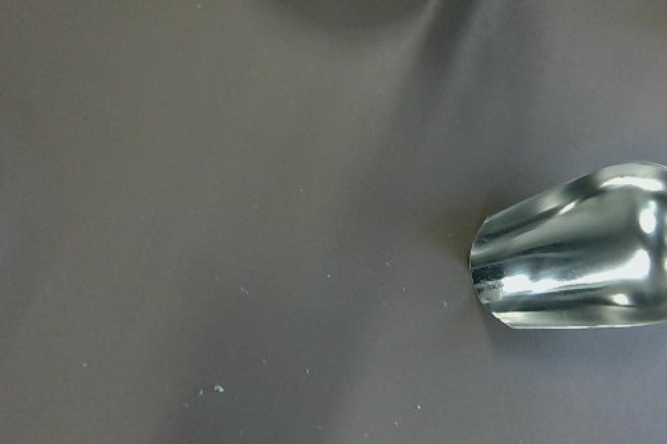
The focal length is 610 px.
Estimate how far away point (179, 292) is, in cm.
37.0
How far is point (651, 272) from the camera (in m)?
0.371
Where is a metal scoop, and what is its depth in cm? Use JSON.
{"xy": [618, 247], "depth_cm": 37.4}
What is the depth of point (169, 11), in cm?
41.1
